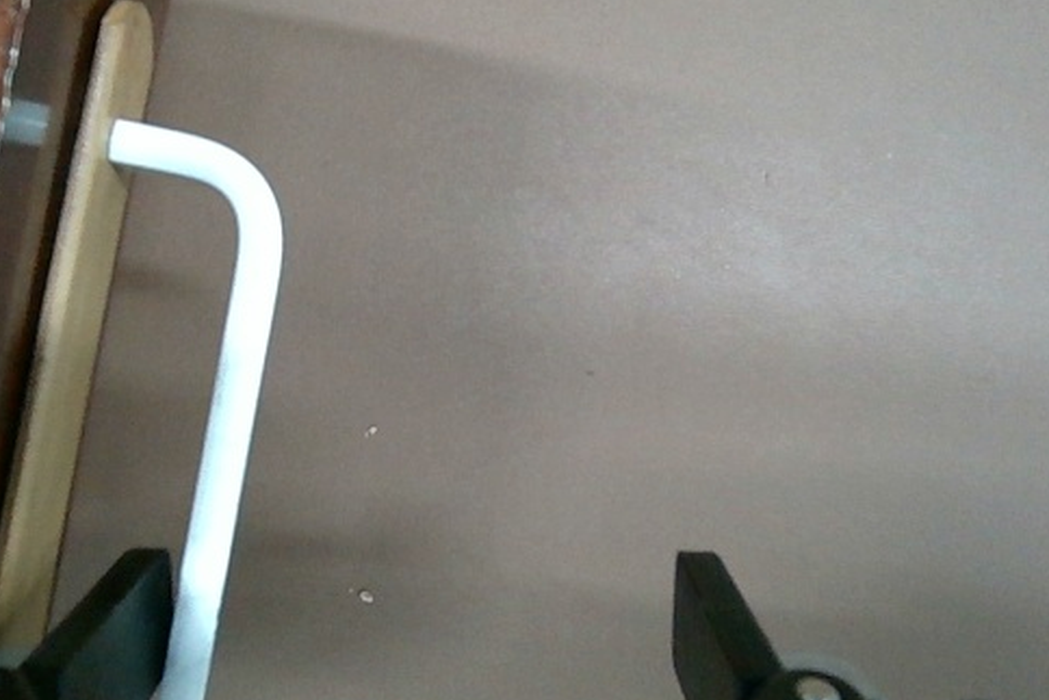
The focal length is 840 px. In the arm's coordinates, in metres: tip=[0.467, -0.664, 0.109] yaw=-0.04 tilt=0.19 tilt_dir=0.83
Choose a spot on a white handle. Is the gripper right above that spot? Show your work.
White handle: pixel (224, 421)
Where the gripper would land: (406, 486)
Offset right in the image ~ -0.033 m
Offset up in the image ~ 0.039 m
Image right, in the arm's axes = (cos(yaw), sin(yaw)) = (cos(-0.04), sin(-0.04)) = (0.999, -0.040)
Image up, in the arm's axes = (-sin(yaw), cos(yaw)) = (0.040, 0.999)
Move = offset right * image right + offset up * image up = -0.033 * (0.999, -0.040) + 0.039 * (0.040, 0.999) = (-0.031, 0.040) m
New position = tip + move = (0.467, -0.664) + (-0.031, 0.040) = (0.436, -0.624) m
Distance to move = sqrt((-0.031)**2 + 0.040**2) = 0.051 m
Lined up (within 0.02 m)? 0.051 >= 0.02, so no
